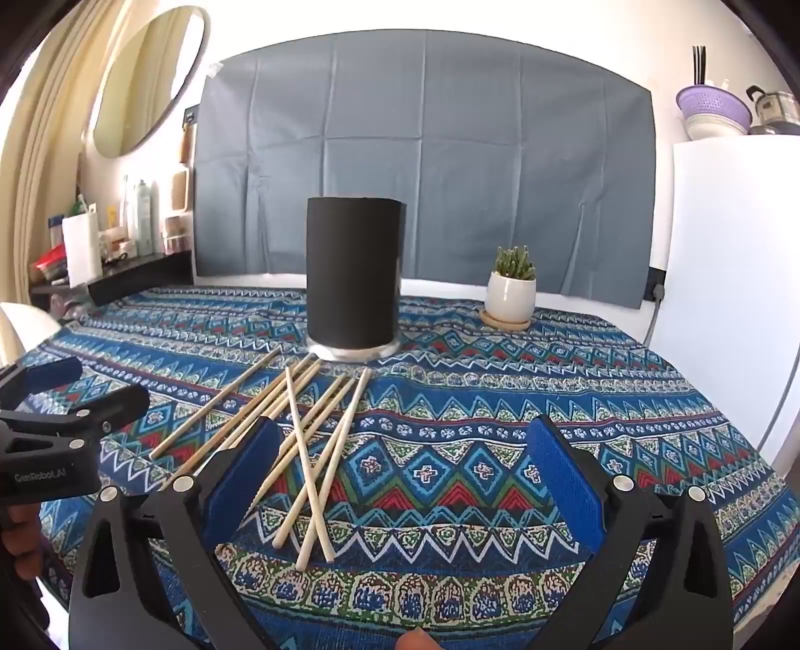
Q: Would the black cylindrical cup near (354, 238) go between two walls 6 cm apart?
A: Nope
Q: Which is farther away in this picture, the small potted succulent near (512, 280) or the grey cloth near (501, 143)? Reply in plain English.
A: Of the small potted succulent near (512, 280) and the grey cloth near (501, 143), the more remote from the camera is the grey cloth.
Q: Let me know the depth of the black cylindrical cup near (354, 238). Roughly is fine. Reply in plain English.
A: Seen from the camera, the black cylindrical cup near (354, 238) lies at a depth of 27 cm.
